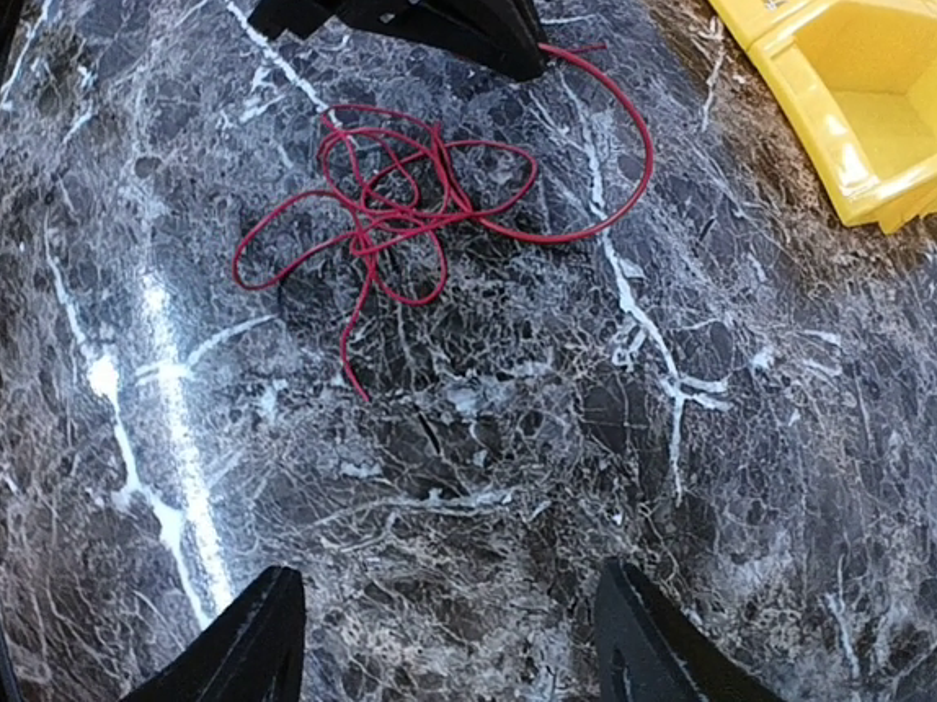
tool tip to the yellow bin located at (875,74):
401mm
